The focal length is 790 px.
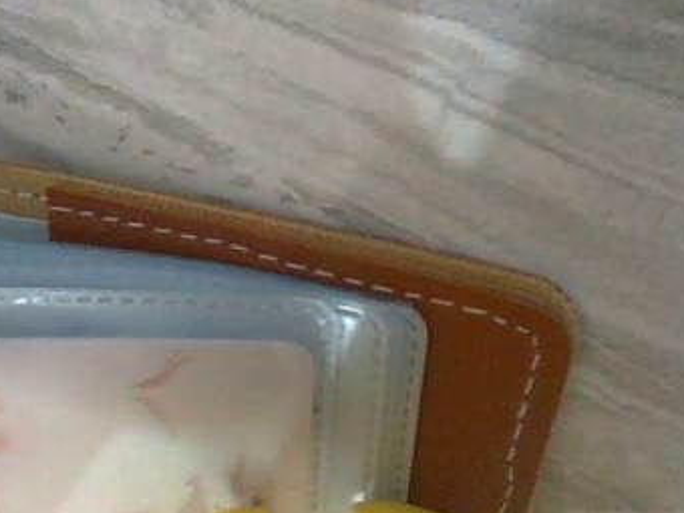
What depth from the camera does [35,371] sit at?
0.077 m

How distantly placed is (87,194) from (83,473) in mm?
30

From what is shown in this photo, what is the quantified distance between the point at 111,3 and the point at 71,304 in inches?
1.22

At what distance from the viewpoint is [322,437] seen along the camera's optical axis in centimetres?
8.3

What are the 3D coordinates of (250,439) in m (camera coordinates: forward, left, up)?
(0.082, 0.010, -0.019)

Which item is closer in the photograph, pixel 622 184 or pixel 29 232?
pixel 622 184

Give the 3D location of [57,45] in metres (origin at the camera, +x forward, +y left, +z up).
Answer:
(0.084, 0.031, 0.023)

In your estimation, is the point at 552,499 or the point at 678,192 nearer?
the point at 678,192

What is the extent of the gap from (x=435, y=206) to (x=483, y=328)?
0.013m

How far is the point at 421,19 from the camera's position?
0.068 m

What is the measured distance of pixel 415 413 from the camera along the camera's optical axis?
0.082m

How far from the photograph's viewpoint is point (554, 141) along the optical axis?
6.8 cm

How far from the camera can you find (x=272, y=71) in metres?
0.075

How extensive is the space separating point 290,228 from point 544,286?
0.025m

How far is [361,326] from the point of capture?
7.7 centimetres

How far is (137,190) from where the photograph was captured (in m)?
0.086

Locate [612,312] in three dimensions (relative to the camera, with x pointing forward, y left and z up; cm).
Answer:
(7.3, -2.5, -0.5)

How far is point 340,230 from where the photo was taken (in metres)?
0.081

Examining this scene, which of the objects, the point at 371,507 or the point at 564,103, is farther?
the point at 371,507
